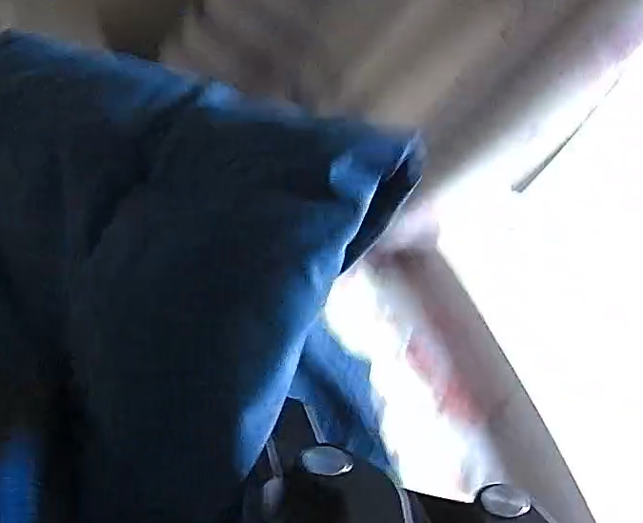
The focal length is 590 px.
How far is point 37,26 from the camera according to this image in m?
0.831

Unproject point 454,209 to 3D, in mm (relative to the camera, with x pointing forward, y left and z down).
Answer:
(642, -150, -54)

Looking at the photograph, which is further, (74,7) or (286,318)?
(74,7)

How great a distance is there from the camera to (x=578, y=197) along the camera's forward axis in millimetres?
1032

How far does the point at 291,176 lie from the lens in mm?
89

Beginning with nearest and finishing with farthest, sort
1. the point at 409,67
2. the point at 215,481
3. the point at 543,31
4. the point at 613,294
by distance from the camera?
the point at 215,481
the point at 543,31
the point at 409,67
the point at 613,294

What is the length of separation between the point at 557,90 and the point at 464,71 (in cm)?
12.3

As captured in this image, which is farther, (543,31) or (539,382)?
(539,382)

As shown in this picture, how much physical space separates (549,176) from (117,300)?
3.613 feet

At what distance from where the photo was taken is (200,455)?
0.271ft

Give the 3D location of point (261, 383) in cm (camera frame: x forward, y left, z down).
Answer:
(8.3, 0.8, 1.7)

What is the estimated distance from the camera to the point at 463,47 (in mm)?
653

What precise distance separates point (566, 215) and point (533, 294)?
1.032 feet

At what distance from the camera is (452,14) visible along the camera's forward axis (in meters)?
0.675

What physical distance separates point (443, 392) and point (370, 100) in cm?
38.0

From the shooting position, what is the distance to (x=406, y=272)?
722 mm

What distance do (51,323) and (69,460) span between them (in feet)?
0.090

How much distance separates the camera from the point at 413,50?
710 millimetres

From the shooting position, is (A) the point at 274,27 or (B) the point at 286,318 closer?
(B) the point at 286,318

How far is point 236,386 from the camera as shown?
0.082m

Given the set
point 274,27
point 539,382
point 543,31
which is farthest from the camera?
point 274,27

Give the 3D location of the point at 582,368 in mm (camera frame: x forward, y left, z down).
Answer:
(756, -371, 150)
